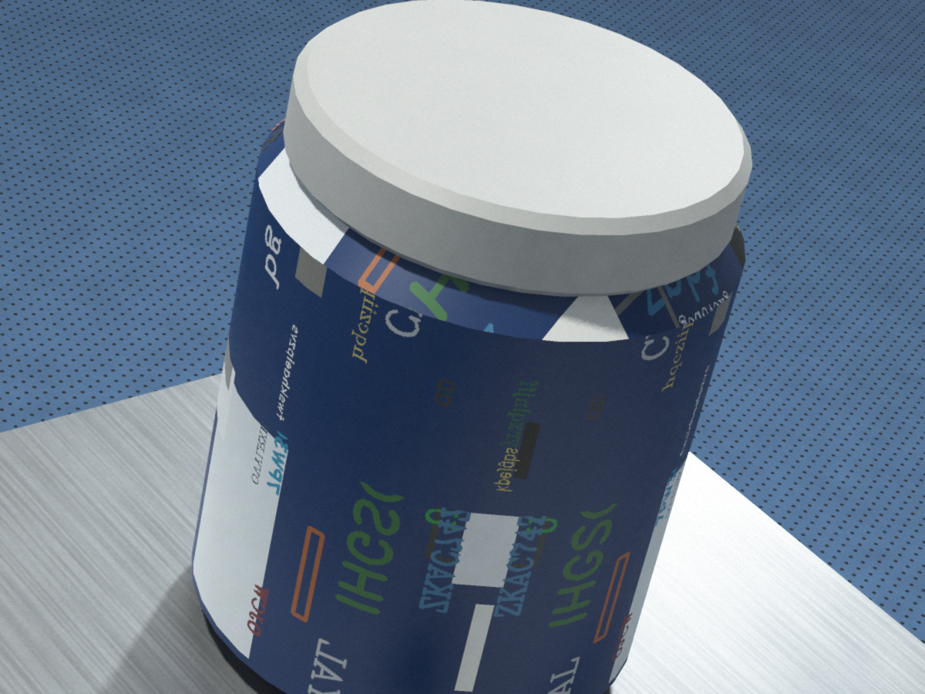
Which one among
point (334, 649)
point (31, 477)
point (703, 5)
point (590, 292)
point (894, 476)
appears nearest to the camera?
point (590, 292)

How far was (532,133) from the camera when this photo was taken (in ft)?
1.336

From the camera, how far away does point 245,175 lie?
3.220 meters

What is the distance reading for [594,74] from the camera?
430 millimetres

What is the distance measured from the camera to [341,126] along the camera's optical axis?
1.300ft

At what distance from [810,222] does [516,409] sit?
3.058 meters

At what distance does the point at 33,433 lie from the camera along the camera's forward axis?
500 mm

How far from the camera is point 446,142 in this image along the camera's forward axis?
0.399m

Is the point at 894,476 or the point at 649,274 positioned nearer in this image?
the point at 649,274

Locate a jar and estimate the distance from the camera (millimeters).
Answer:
(465, 353), 393 millimeters

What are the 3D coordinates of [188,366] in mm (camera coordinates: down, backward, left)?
(23, -2825, 316)

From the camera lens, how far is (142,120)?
129.55 inches

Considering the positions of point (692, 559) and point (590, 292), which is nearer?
point (590, 292)

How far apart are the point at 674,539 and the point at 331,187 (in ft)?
0.485

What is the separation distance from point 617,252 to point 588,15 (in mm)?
3502

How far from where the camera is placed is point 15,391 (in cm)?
272.0

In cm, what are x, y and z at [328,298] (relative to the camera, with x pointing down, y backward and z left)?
(-0.8, -40.0, 2.2)

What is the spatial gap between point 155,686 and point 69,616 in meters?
0.024
